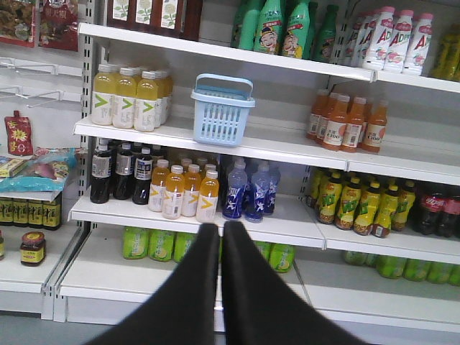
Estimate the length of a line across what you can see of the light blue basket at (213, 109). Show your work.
Real size: about 16.9 cm
Edges: (194, 107), (249, 114)
Size in the image = sqrt((249 - 194)^2 + (114 - 107)^2) = 55 px
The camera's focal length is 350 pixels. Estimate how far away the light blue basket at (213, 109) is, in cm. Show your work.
Distance from the camera = focal length * real size / size in the image = 350 * 16.9 / 55 = 107.5 cm
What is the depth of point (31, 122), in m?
1.287
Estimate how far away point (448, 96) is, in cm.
146.7
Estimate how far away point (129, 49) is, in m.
1.372
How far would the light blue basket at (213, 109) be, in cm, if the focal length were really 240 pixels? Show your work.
Distance from the camera = focal length * real size / size in the image = 240 * 16.9 / 55 = 73.7 cm
